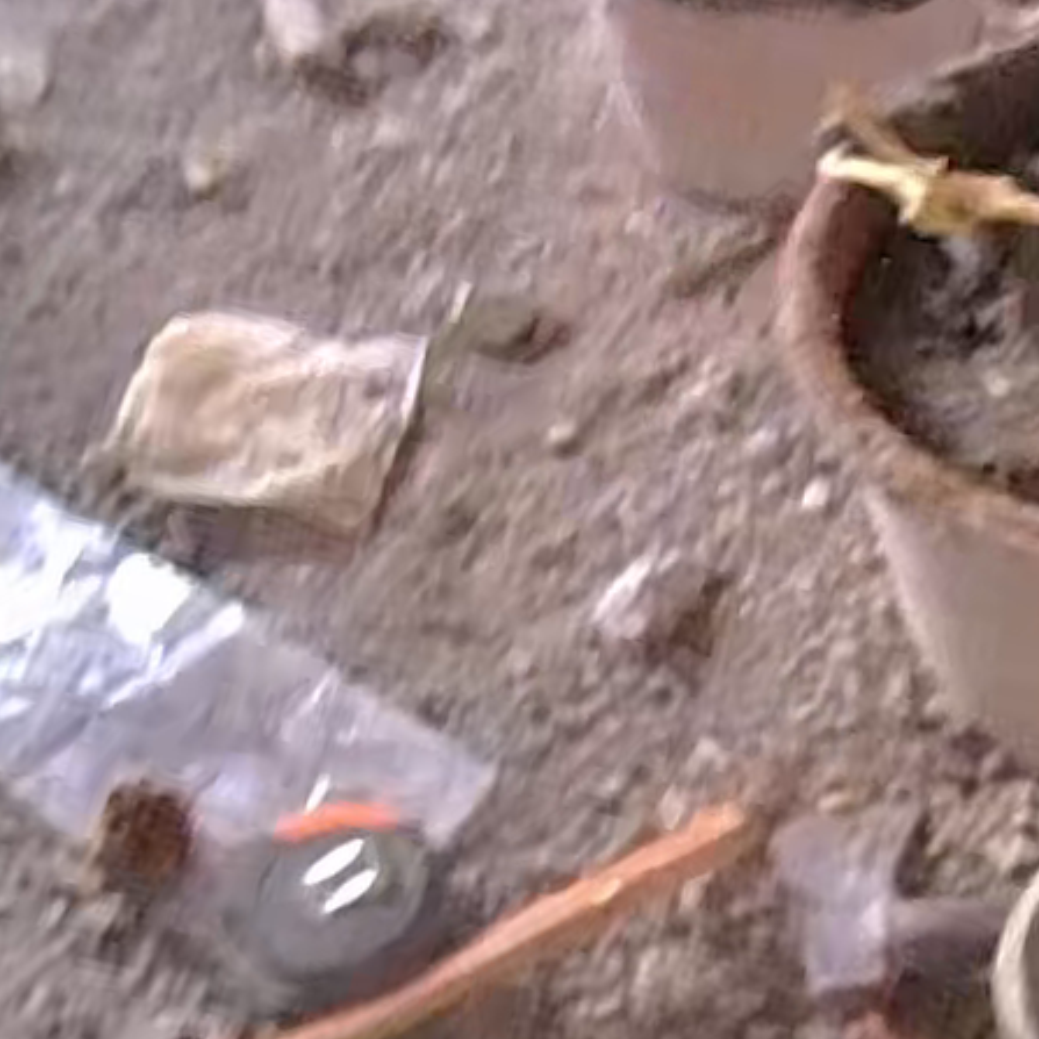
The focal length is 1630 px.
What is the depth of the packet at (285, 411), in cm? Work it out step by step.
Edge pixels: (125, 387), (403, 442)
Real span ≈ 13.4 cm
Span in pixels = √((403 - 125)² + (442 - 387)²) = 283 px
Depth = focal length × real span / span in pixels = 1630 × 13.4 / 283 = 77.2 cm
